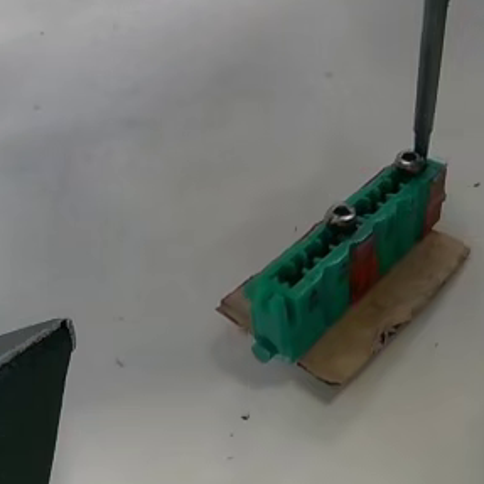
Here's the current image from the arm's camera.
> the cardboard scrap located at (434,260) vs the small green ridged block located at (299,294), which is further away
The cardboard scrap.
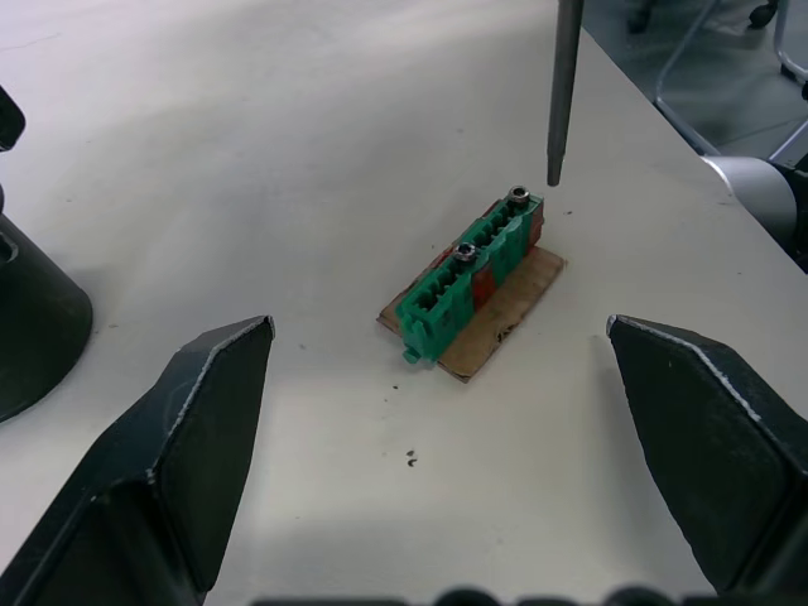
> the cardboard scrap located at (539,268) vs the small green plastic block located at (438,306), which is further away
The cardboard scrap.
